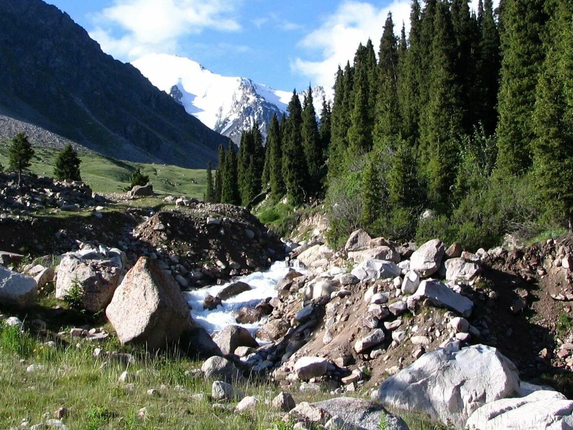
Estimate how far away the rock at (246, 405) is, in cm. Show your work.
Edges: (234, 408), (258, 401)
True span ~ 37.3 cm
Span in the image = sqrt((258 - 234)**2 + (408 - 401)**2) = 25 px
Focal length ~ 590 px
Distance = focal length * true span / span in the image = 590 * 37.3 / 25 = 880.3 cm
